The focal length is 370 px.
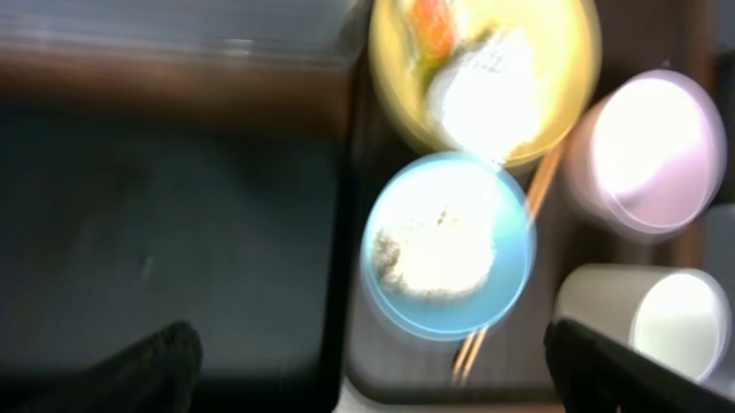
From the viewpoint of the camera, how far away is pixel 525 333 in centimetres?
31.4

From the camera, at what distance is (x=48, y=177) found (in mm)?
236

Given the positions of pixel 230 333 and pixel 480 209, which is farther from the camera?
pixel 480 209

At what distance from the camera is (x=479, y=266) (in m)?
0.301

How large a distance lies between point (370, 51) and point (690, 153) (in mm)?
277

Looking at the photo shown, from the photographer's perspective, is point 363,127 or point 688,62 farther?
point 688,62

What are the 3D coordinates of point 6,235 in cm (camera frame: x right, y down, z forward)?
(-22.7, 1.8, 23.0)

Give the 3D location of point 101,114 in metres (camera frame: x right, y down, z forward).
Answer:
(-0.178, -0.062, 0.244)

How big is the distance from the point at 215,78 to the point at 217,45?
0.075 feet

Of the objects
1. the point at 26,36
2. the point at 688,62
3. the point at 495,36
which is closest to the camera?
the point at 26,36

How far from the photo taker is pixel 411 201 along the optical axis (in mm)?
290

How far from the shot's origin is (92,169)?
9.52 inches

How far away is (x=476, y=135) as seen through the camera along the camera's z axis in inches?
11.21

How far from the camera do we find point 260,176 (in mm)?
267

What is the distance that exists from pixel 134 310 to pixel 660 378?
27.9cm

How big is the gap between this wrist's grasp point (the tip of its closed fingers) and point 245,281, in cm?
19.0

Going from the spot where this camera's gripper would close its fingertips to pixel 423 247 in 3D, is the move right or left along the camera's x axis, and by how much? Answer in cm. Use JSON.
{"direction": "right", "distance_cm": 4.2}

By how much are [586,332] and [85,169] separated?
288 millimetres

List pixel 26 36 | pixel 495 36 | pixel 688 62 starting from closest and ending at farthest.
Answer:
pixel 26 36 → pixel 495 36 → pixel 688 62

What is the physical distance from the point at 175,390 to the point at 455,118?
24.6 centimetres

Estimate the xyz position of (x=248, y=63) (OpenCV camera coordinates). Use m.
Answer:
(-0.087, -0.103, 0.265)

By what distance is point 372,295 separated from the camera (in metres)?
0.284

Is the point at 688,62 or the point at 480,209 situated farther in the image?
the point at 688,62

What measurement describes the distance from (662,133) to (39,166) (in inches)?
18.45

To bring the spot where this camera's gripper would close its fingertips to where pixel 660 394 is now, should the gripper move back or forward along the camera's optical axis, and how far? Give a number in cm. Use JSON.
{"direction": "back", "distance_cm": 3.5}

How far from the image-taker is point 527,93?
31.6cm

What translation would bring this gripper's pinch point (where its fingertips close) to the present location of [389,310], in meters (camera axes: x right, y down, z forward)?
(0.014, 0.037, 0.160)
